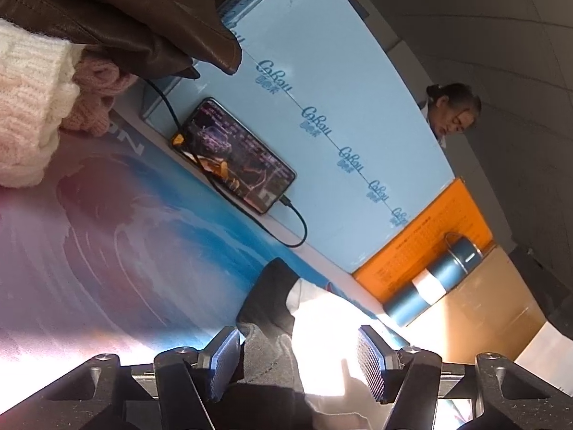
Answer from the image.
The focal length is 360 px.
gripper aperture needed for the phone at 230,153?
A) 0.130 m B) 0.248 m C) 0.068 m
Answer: C
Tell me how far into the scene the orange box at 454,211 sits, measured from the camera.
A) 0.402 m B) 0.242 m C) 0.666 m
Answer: C
